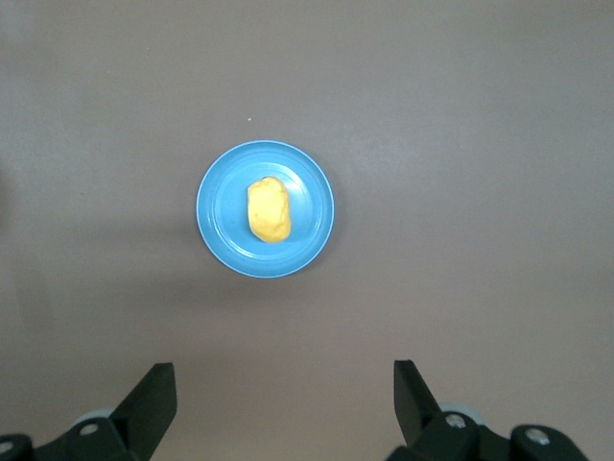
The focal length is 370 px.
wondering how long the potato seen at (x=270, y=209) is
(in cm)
9.0 centimeters.
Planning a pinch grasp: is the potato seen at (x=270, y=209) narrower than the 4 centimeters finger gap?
No.
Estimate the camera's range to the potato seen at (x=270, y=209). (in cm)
50.1 centimeters.
